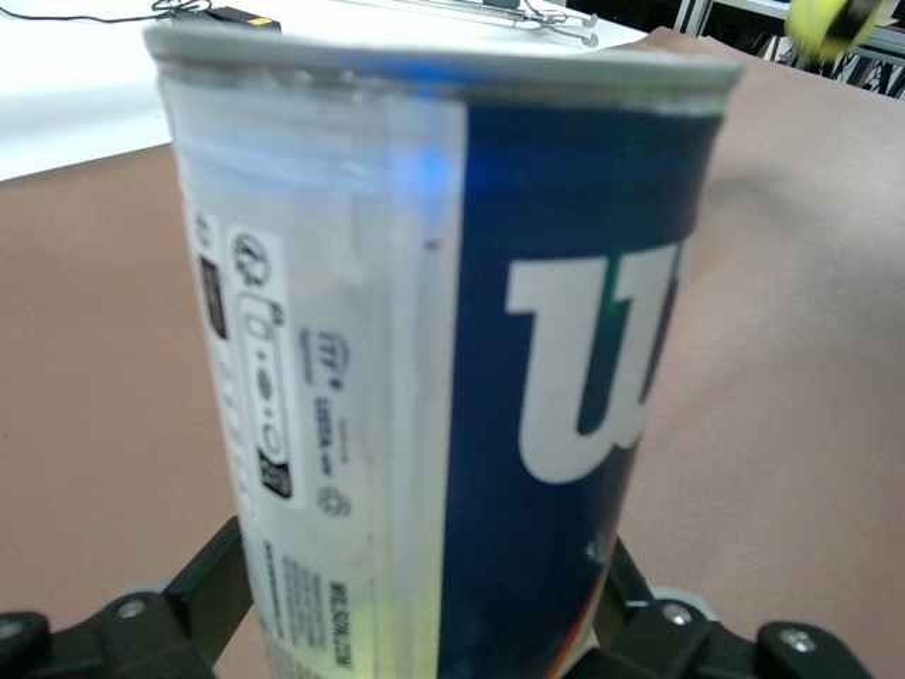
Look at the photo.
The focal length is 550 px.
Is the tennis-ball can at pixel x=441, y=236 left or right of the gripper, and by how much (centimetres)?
That's 0.9 cm to the right.
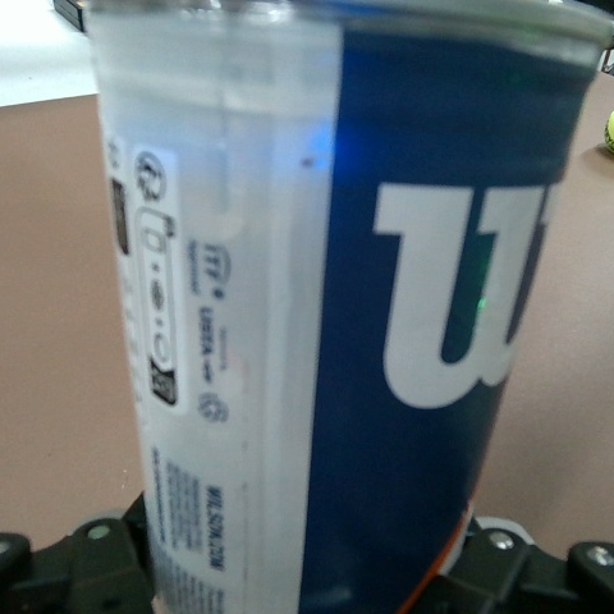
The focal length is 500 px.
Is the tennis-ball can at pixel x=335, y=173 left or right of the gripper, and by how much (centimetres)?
That's 1.0 cm to the right.
